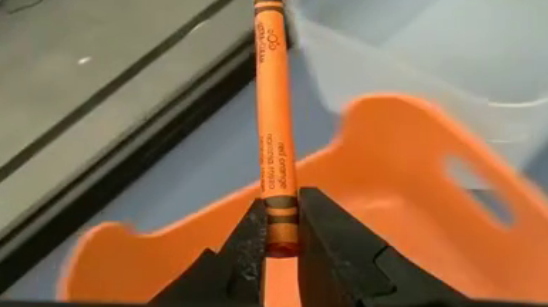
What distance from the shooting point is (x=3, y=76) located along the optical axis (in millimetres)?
1877

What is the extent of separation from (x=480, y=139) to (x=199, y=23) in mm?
1762

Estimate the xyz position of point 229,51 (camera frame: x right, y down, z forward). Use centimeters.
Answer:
(-2.9, -6.6, 29.4)

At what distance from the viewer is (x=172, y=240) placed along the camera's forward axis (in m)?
0.196

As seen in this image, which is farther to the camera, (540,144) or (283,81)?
(540,144)

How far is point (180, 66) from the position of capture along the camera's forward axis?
1.682 metres

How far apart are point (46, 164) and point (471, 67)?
150.6 cm

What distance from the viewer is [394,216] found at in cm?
21.8

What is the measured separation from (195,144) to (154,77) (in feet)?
4.840

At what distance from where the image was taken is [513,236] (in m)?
0.166

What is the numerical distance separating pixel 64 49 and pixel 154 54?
1.593 ft

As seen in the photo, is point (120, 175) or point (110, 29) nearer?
point (120, 175)

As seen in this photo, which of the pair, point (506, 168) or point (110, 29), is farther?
point (110, 29)

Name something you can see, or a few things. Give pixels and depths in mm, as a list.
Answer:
- orange tray (400,198): 216 mm

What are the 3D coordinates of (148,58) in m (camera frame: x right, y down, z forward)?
(-0.491, -0.370, 1.747)

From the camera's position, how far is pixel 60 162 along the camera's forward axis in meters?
1.479

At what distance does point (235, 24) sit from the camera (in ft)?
5.809

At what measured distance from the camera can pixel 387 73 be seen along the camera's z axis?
198 millimetres
